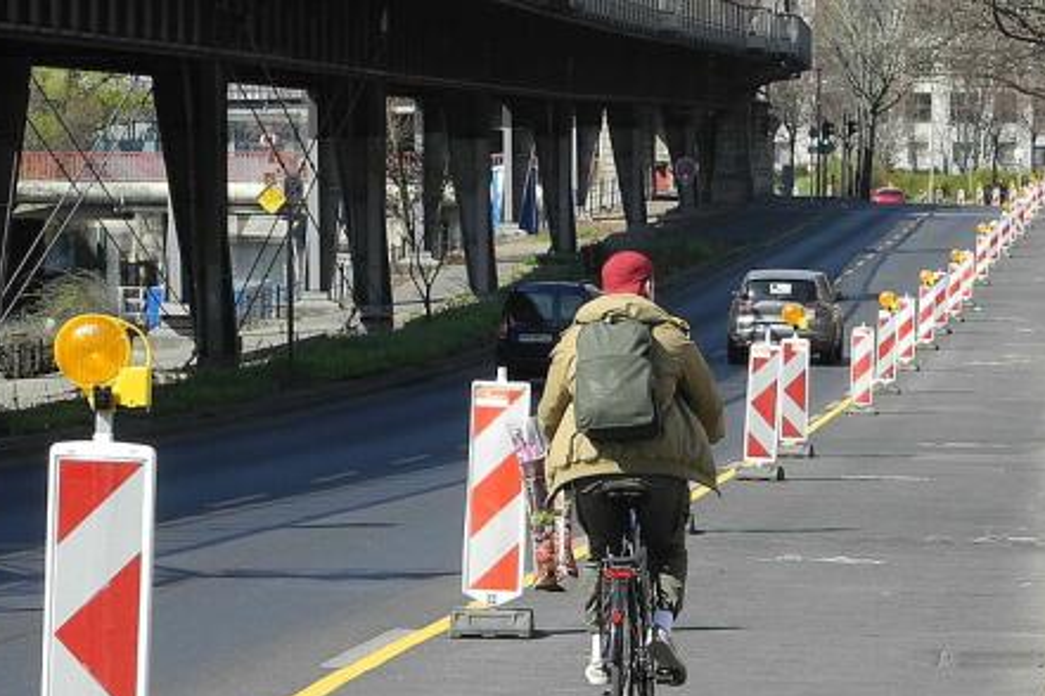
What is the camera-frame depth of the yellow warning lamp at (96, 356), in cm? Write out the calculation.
Edge pixels: (52, 357), (155, 357)
Real span across the view ≈ 28.2 cm
Apparent span = 155 − 52 = 103 px
Focal length ≈ 3080 px
Distance = focal length × real span ÷ apparent span = 3080 × 28.2 ÷ 103 = 843.3 cm
